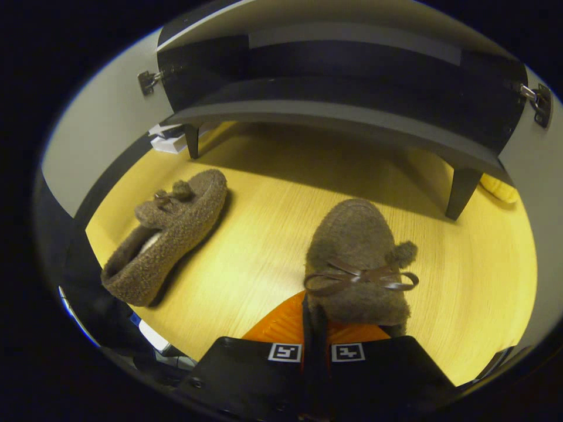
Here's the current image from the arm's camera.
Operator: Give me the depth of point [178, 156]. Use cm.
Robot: 36.1 cm
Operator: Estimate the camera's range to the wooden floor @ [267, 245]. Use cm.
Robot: 20.5 cm
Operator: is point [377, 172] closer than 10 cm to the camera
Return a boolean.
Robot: False
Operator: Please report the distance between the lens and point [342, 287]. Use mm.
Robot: 105 mm
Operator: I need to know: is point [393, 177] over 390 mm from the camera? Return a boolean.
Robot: False
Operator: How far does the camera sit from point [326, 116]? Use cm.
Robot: 14.4 cm
